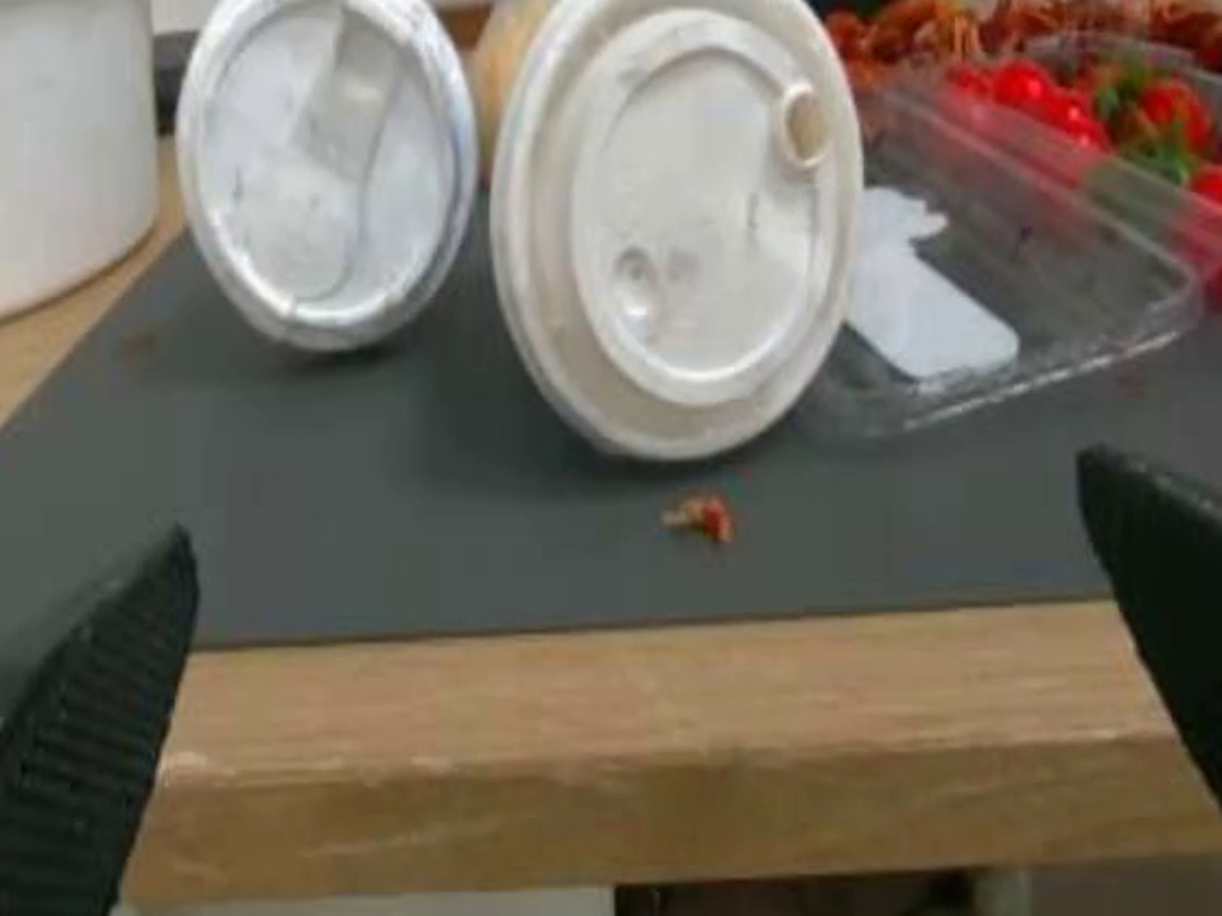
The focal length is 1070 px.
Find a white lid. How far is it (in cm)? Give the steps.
Position in the image: (326, 121)
Endpoints: (178, 147), (475, 147)
Apparent size = 475 - 178 = 297 px
Real size: about 8.3 cm
Distance from the camera = focal length * real size / apparent size = 1070 * 8.3 / 297 = 29.9 cm
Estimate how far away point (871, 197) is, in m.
0.36
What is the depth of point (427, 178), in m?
0.30
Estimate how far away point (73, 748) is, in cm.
9.0
